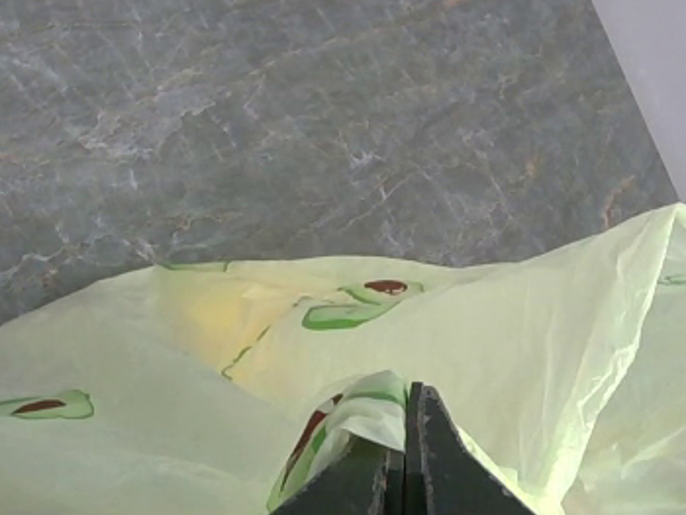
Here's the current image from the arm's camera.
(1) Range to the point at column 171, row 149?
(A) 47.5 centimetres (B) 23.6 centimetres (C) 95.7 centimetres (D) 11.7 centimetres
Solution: (A) 47.5 centimetres
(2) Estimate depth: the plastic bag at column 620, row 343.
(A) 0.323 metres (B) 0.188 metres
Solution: (B) 0.188 metres
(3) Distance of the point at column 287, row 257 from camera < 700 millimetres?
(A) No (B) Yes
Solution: (B) Yes
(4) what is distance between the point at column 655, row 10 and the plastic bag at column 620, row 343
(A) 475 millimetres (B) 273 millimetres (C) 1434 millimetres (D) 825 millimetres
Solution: (D) 825 millimetres
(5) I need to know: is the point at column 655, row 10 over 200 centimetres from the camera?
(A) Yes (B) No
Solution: (B) No
